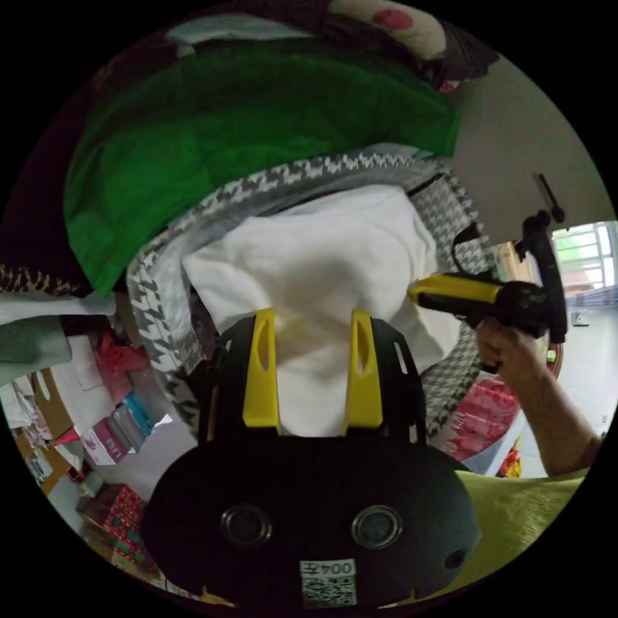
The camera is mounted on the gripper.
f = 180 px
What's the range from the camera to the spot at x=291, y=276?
about 14.6 centimetres

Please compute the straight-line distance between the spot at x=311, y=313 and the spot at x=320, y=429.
about 11.5 centimetres

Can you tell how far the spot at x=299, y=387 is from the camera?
about 15.1 centimetres

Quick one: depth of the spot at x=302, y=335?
about 15.0 centimetres

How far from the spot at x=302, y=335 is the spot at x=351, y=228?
about 11.3 centimetres

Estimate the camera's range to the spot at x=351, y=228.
about 16.6 centimetres

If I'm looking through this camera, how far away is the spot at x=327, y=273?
about 15.6 centimetres

